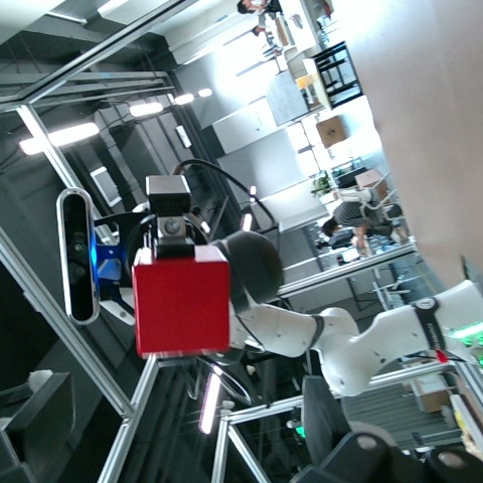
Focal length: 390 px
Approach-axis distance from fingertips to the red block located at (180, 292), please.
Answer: About 3.7 centimetres
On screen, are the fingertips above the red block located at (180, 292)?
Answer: No
